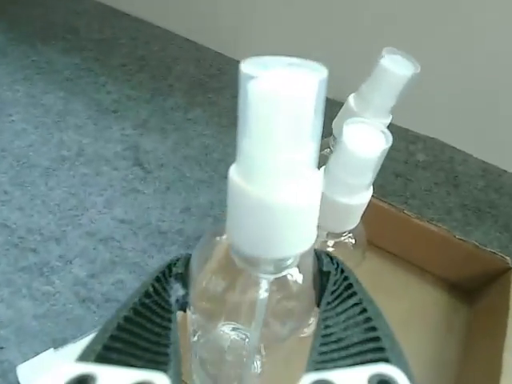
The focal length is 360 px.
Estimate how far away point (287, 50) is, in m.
0.383
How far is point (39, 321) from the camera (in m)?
0.208
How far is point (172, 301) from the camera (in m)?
0.096
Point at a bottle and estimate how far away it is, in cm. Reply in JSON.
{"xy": [376, 98], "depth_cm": 15.3}
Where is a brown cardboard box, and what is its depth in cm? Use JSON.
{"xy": [440, 288], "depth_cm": 24.4}
